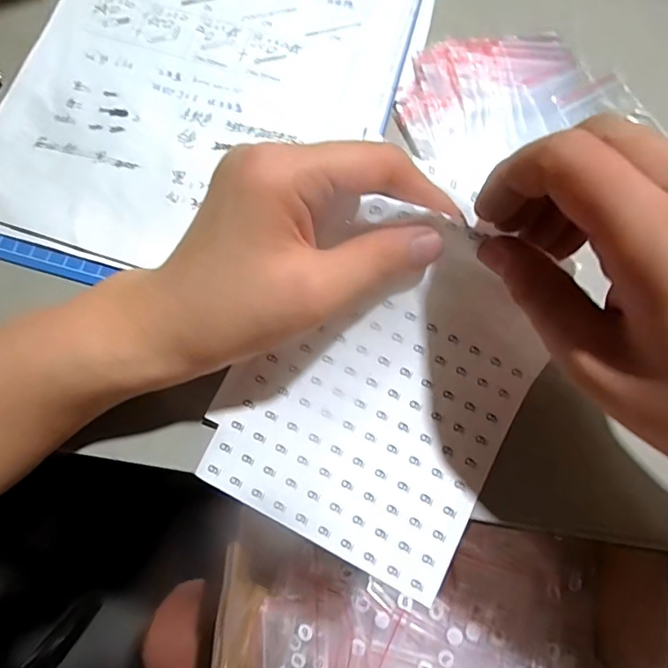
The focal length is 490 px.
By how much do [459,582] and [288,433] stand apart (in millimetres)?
187

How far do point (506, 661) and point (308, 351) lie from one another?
0.259 meters

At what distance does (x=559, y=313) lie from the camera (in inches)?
6.97

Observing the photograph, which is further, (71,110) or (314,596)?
(314,596)

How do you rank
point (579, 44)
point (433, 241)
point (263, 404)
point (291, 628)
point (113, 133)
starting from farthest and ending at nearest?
point (291, 628) → point (579, 44) → point (113, 133) → point (263, 404) → point (433, 241)

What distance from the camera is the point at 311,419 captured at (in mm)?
243

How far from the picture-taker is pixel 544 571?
35.2 centimetres

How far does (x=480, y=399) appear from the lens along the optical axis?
0.811ft

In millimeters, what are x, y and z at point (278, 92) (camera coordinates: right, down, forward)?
(-34, -142, 285)

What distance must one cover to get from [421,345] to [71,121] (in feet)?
0.773

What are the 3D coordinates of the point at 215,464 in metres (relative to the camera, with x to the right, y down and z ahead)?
(-0.059, 0.063, 0.239)

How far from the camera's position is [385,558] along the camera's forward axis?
0.235 meters

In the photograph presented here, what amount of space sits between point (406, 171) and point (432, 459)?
0.136 m

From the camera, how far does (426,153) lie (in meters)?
0.284

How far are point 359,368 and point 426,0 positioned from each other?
24.1cm

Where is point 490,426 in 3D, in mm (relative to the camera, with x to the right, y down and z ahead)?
(75, 45, 248)

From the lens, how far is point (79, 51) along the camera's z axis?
285 mm

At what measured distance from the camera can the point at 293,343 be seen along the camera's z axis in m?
0.237

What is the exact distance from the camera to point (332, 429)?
0.244m

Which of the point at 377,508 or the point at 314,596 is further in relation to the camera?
the point at 314,596

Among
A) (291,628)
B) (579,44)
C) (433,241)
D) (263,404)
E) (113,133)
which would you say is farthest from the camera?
(291,628)

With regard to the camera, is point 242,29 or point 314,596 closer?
point 242,29

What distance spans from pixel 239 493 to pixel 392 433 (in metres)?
0.080
